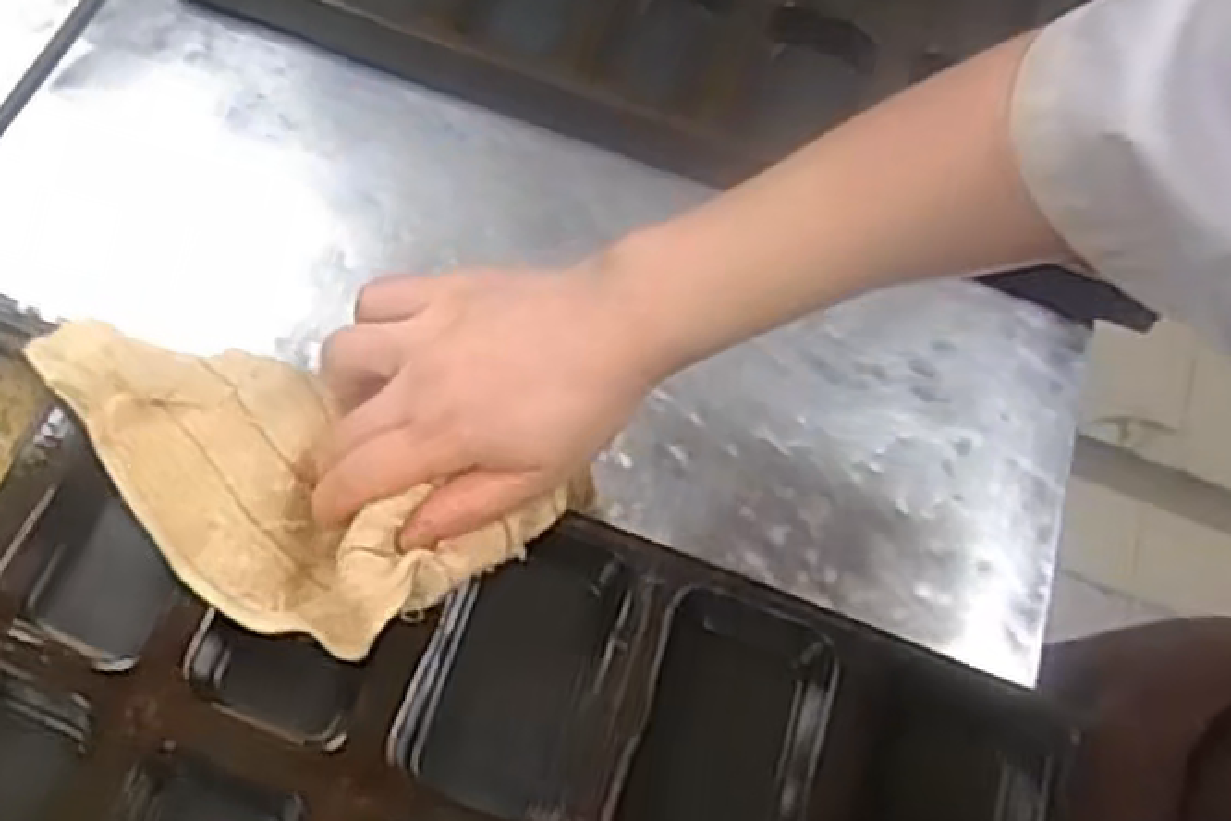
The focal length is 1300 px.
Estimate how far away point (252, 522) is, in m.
0.493
